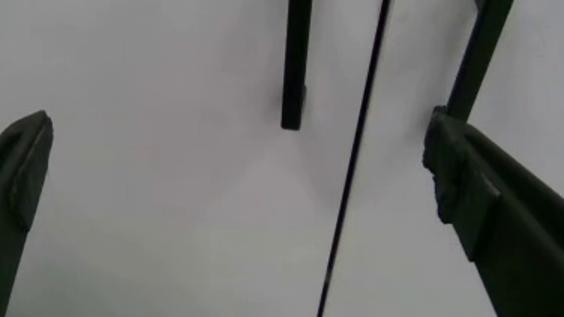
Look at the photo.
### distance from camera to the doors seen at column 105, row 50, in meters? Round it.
approx. 0.28 meters

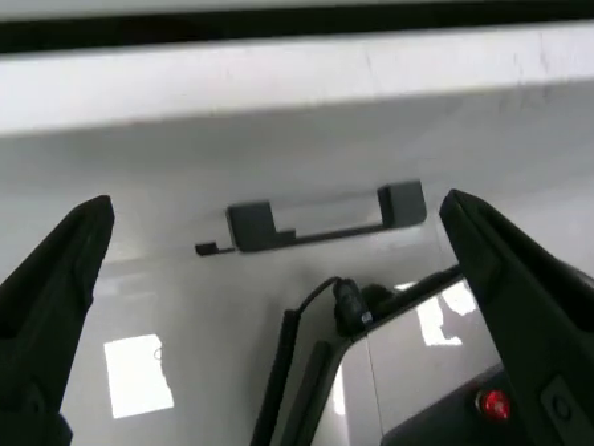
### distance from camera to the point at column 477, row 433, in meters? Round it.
approx. 0.45 meters

